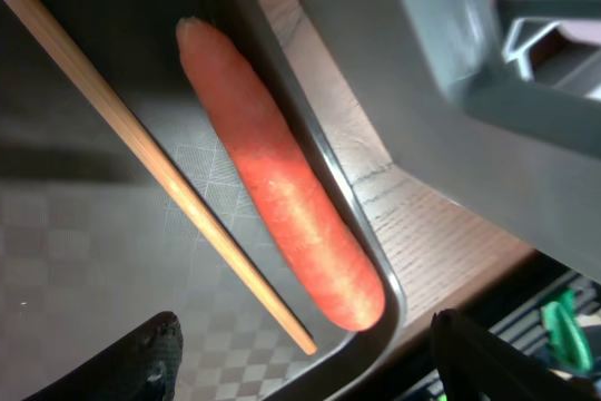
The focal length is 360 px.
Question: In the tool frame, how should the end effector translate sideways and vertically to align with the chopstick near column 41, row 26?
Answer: left: 0.070 meters, up: 0.072 meters

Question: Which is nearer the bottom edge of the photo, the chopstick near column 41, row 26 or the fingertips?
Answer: the fingertips

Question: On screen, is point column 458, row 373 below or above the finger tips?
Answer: below

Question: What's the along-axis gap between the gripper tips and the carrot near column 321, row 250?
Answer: 0.042 meters

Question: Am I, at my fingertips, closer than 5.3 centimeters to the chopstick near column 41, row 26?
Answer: no

